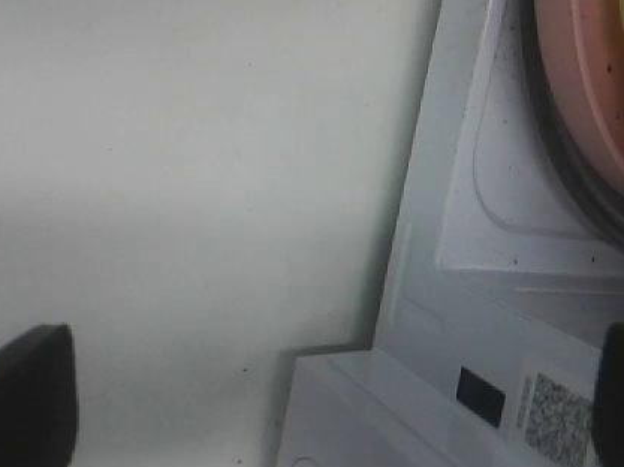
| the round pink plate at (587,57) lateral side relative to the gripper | right |
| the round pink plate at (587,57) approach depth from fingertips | 5.7 in |
